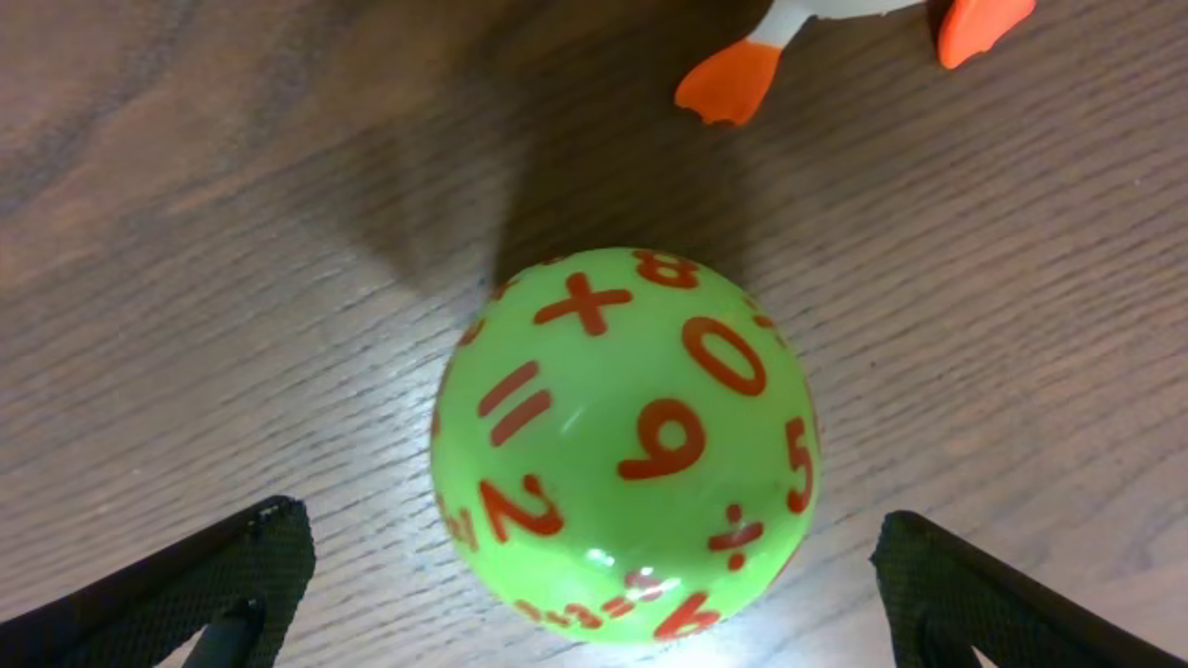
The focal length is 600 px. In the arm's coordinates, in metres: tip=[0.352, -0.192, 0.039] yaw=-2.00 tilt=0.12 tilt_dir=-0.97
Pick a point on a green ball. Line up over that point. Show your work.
Green ball: at (624, 446)
Where the gripper would land: (587, 552)
Gap right in the picture ≈ 0.004 m
Gap up in the picture ≈ 0.026 m
Picture right, in the arm's axes = (cos(yaw), sin(yaw)) = (cos(-2.00), sin(-2.00)) = (-0.416, -0.909)
Picture up, in the arm's axes = (-sin(yaw), cos(yaw)) = (0.909, -0.416)
Move = gap right * picture right + gap up * picture up = 0.004 * (-0.416, -0.909) + 0.026 * (0.909, -0.416) = (0.022, -0.014) m
Goal = tip + move = (0.352, -0.192) + (0.022, -0.014) = (0.374, -0.206) m
Distance to move = sqrt(0.022^2 + (-0.014)^2) = 0.026 m
Lined up before moving (within 0.02 m)? 0.026 >= 0.02, so no
